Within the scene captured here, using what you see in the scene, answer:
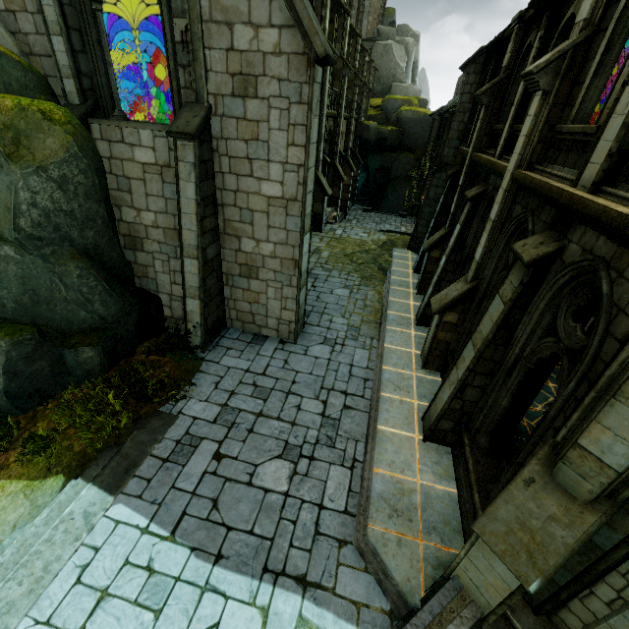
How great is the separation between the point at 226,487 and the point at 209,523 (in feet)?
2.21

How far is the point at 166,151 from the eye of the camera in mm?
7914

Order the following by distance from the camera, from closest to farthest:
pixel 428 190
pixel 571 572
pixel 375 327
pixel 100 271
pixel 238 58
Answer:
pixel 571 572 → pixel 238 58 → pixel 100 271 → pixel 375 327 → pixel 428 190

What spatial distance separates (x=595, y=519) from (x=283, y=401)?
20.7 ft

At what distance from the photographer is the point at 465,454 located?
20.2ft

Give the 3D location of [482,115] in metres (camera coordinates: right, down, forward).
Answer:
(5.42, -6.44, 10.18)

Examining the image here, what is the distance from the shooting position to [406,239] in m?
20.3

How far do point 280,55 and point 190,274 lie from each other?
5593 millimetres

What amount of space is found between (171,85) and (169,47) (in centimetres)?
71

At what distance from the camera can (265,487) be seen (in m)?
6.39

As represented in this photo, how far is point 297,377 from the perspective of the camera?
360 inches

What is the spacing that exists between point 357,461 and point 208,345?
5694mm

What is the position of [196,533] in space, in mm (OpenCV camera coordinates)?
(-2114, 3903, 5613)

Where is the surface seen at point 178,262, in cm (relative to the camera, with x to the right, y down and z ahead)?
(-398, -151, 920)

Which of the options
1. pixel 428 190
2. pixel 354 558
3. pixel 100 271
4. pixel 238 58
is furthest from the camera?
pixel 428 190

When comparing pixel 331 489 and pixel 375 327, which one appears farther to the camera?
pixel 375 327

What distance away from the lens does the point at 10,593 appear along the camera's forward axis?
15.5ft

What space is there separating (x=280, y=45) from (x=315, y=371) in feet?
26.0

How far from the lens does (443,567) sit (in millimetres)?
5230

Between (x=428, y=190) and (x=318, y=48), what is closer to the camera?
(x=318, y=48)

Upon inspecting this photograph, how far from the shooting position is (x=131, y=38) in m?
9.10

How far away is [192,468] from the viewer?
260 inches

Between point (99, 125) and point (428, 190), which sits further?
point (428, 190)
